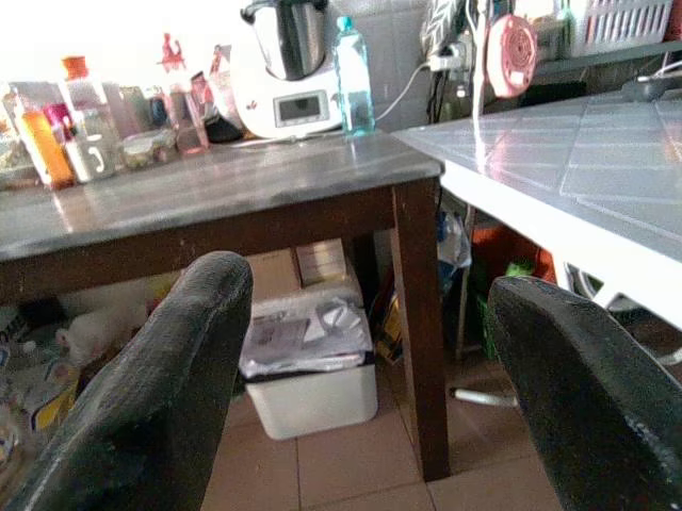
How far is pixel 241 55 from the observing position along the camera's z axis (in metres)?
1.035

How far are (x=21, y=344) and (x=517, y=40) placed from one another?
1.429m

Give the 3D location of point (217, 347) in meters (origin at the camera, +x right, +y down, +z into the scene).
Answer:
(-0.023, 0.017, 0.077)

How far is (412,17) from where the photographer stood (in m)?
1.227

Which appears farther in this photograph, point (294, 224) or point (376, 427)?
point (376, 427)

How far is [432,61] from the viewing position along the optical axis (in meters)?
1.025

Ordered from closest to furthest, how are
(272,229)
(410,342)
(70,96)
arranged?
1. (272,229)
2. (410,342)
3. (70,96)

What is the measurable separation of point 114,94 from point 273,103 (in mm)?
476

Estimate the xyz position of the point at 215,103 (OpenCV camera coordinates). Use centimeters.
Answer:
(-34.3, -39.5, 115.0)

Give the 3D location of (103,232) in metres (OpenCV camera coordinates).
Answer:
(-0.338, -0.027, 0.605)

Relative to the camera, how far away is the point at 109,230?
0.604 metres

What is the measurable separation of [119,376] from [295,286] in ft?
3.837

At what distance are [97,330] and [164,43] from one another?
79.2 cm

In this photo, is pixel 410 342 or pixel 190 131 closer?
pixel 410 342

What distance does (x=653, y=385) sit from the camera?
0.063 metres

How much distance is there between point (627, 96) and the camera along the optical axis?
0.848 metres

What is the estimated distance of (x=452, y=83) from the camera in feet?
3.513

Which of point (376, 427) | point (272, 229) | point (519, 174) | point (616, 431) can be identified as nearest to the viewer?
point (616, 431)

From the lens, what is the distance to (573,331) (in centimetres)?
7.4

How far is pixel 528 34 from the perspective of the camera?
88.7cm

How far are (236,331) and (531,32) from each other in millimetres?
1017

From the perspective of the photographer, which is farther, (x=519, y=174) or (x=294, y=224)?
(x=294, y=224)

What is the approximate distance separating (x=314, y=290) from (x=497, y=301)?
1.121 metres
